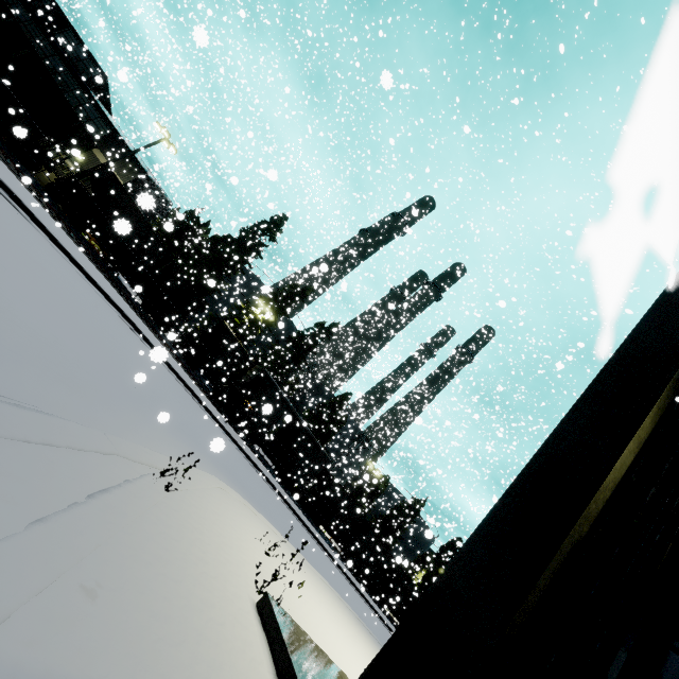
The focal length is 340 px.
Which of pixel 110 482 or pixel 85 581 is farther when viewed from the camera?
pixel 110 482

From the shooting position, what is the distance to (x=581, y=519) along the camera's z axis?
3.01 metres

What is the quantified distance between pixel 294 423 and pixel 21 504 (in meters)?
32.4

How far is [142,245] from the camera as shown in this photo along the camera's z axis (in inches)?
998

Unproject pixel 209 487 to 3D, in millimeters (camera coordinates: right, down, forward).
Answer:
(-2467, 2810, 6445)

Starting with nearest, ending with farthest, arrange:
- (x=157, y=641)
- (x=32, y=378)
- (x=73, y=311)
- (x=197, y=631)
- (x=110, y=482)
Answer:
(x=157, y=641) → (x=197, y=631) → (x=110, y=482) → (x=32, y=378) → (x=73, y=311)

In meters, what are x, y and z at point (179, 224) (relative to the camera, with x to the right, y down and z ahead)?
(-15.96, -11.51, 33.94)

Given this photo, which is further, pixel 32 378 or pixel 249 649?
pixel 32 378

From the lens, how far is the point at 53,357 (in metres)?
4.92

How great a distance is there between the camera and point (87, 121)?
29109 mm

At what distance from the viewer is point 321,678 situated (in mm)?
3904

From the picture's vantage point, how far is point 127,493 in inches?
127

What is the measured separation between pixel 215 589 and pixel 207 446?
9.06m

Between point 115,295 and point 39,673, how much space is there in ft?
62.7

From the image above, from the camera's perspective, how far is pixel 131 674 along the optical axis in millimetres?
1862

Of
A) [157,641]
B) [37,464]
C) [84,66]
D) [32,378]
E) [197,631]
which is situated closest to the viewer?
[157,641]

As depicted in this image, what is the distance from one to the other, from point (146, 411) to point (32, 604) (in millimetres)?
6658

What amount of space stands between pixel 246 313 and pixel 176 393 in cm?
2349

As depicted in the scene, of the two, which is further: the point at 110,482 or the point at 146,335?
the point at 146,335

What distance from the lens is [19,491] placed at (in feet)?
6.72

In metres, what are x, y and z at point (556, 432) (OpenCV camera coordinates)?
(2.47, 1.05, 3.86)

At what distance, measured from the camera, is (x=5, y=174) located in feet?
40.0

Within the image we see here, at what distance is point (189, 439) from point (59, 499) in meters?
8.01
